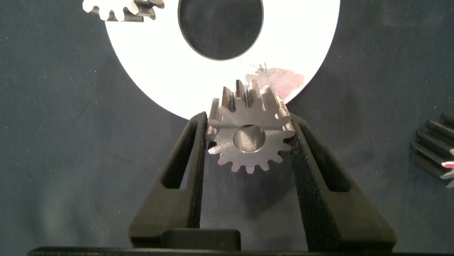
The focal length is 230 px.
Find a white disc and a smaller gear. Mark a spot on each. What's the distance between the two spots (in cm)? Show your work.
White disc: pixel (148, 64), depth: about 14.9 cm
Smaller gear: pixel (250, 136), depth: about 11.4 cm
Difference in the image plane: about 7.7 cm
Depth difference = 14.9 - 11.4 = 3.5 cm
Distance = sqrt(difference in the image plane^2 + depth difference^2) = sqrt(7.7^2 + 3.5^2) = 8.5 cm
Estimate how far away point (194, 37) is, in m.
0.148
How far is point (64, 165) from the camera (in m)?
0.187
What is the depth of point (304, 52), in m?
0.145
